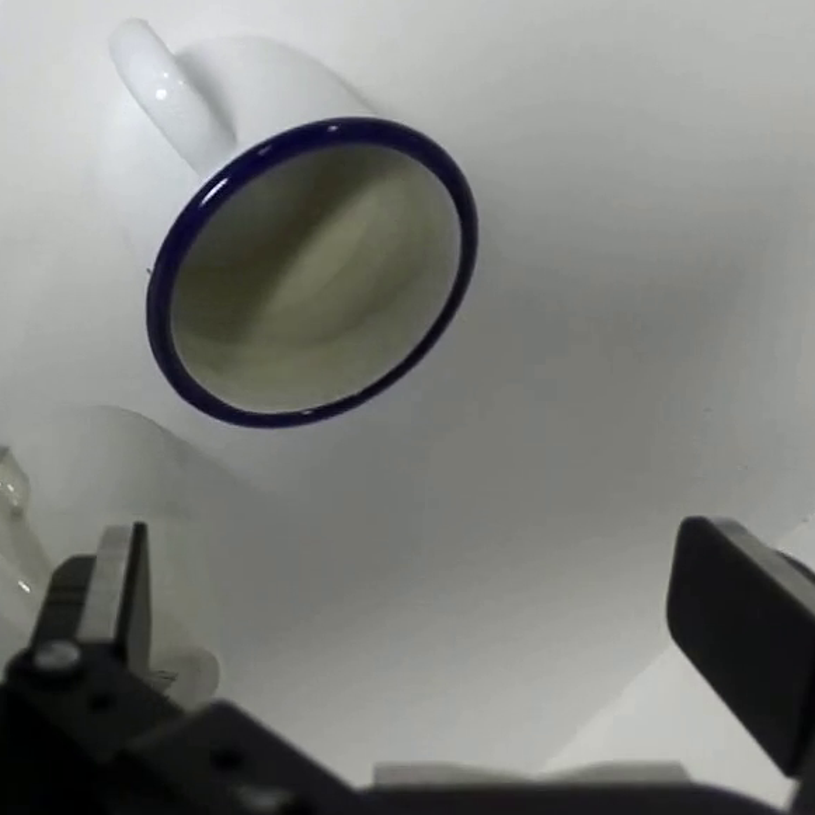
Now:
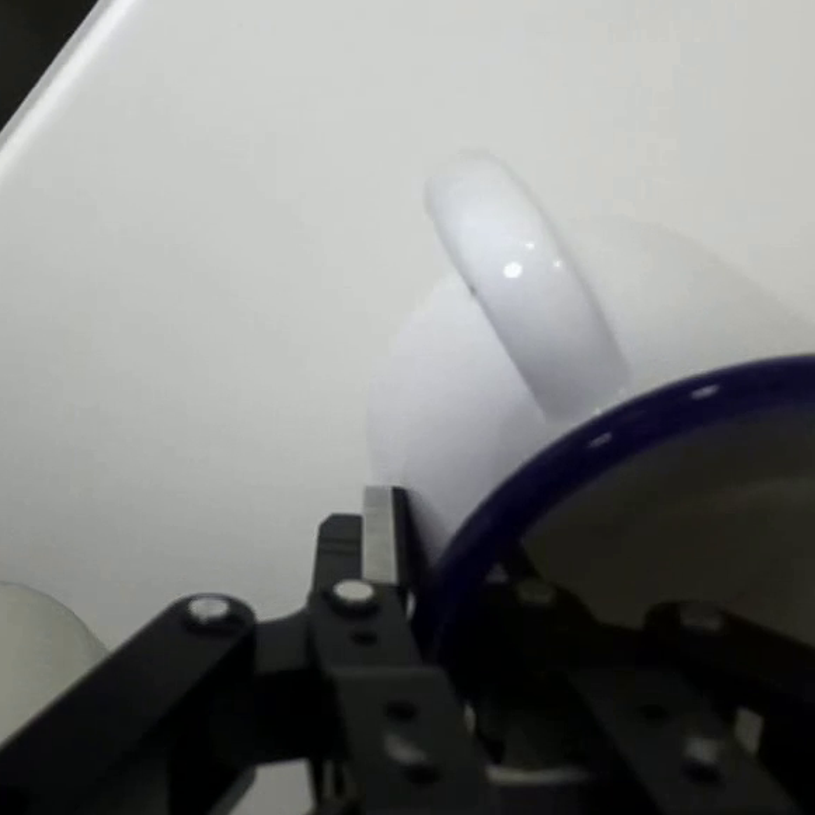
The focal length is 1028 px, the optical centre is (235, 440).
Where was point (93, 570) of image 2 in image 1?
[152, 371]
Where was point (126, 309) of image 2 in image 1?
[120, 116]
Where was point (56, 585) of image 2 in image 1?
[125, 396]
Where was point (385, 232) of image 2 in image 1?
out of view
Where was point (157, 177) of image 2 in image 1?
out of view
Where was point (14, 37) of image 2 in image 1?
out of view
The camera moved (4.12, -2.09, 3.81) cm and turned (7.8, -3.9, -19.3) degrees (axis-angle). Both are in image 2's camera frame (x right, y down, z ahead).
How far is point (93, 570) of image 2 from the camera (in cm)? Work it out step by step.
In image 1: (152, 371)
Lens distortion: small
Without the rotation = (152, 371) rotated by (-7.8, 3.9, 19.3) degrees = (225, 497)
Shift in x = 225 - 93 = 132 px
Pixels from centre = 225 - 235 = -10 px
Depth = (focal length · move right - pixels from centre · move ahead) / shift = (1028 · 4.12 - (-10) · 3.81) / 132 = (4235.36 - (-38.1)) / 132 = 4273.46 / 132 = 32.4 cm
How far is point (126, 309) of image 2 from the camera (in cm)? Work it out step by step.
In image 1: (120, 116)
Lens distortion: small
Without the rotation = (120, 116) rotated by (-7.8, 3.9, 19.3) degrees = (278, 255)
Shift in x = 278 - 126 = 152 px
Pixels from centre = 278 - 235 = 43 px
Depth = (focal length · move right - pixels from centre · move ahead) / shift = (1028 · 4.12 - 43 · 3.81) / 152 = (4235.36 - 163.83) / 152 = 4071.53 / 152 = 26.8 cm
